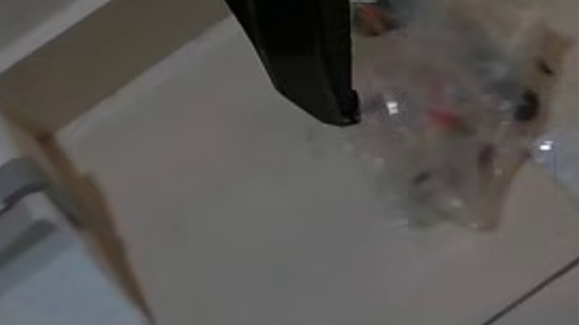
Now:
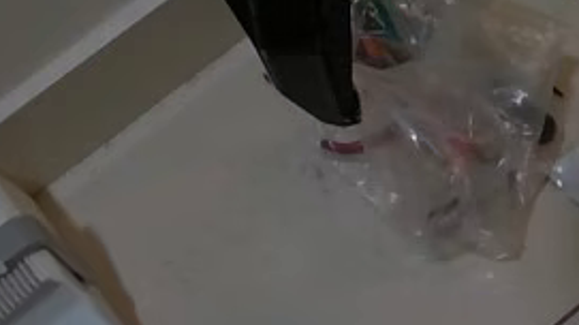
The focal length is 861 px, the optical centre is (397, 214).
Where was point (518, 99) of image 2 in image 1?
[498, 73]
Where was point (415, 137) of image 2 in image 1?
[395, 108]
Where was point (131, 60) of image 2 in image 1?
[137, 17]
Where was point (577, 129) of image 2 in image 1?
[564, 108]
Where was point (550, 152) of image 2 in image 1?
[532, 128]
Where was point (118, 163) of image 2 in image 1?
[122, 115]
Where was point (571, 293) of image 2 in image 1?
[543, 267]
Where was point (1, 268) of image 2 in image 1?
out of view
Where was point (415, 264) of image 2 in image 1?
[395, 228]
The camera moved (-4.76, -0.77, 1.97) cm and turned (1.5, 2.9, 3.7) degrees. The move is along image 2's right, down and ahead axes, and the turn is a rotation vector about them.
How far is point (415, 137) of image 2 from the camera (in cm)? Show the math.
Match in image 1: (395, 108)
Lens distortion: small
Corrected for the turn = (395, 108) rotated by (-1.5, -2.9, -3.7) degrees = (345, 132)
Parallax in x = 345 - 415 = -70 px
Pixels from centre = 345 - 397 = -52 px
Depth = (focal length × move right - pixels from centre × move ahead) / parallax = (861 × (-4.76) - (-52) × 1.97) / (-70) = (-4098.36 - (-102.44)) / (-70) = -3995.92 / (-70) = 57.1 cm
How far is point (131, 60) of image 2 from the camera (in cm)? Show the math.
Match in image 1: (137, 17)
Lens distortion: small
Corrected for the turn = (137, 17) rotated by (-1.5, -2.9, -3.7) degrees = (79, 56)
Parallax in x = 79 - 131 = -52 px
Pixels from centre = 79 - 397 = -318 px
Depth = (focal length × move right - pixels from centre × move ahead) / parallax = (861 × (-4.76) - (-318) × 1.97) / (-52) = (-4098.36 - (-626.46)) / (-52) = -3471.9 / (-52) = 66.8 cm
